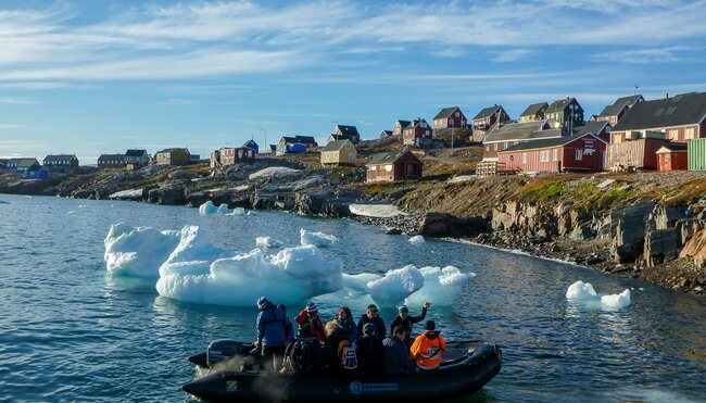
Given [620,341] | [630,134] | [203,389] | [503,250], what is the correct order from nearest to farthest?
1. [203,389]
2. [620,341]
3. [503,250]
4. [630,134]

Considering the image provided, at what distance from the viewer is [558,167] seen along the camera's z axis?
69.8m

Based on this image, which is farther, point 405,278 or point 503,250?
point 503,250

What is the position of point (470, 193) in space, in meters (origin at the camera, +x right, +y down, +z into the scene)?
(12.66, -0.82, 68.56)

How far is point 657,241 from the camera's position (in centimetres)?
3506

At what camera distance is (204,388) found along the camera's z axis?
49.1 ft

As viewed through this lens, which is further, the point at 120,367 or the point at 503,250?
the point at 503,250

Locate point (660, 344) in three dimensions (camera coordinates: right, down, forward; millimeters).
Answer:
(10229, 4763, 21203)

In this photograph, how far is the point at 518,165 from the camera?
76.8m

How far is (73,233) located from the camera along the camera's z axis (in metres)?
55.2

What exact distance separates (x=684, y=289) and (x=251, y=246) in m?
29.5

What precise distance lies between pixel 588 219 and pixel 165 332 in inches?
1374

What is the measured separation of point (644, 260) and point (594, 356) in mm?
18489

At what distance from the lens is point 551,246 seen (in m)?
45.8

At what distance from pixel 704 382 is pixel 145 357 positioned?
1570 cm

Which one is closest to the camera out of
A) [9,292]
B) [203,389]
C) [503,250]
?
[203,389]

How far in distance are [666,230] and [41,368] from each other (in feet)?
103

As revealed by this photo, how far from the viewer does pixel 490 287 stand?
31844 millimetres

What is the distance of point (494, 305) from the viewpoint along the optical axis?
27.5 metres

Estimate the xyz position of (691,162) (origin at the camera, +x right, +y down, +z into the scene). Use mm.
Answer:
(28325, -3273, 53438)

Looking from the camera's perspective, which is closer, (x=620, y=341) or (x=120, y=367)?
(x=120, y=367)

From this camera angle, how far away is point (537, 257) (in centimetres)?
4281

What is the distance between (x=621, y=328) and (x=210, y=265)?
52.6 ft
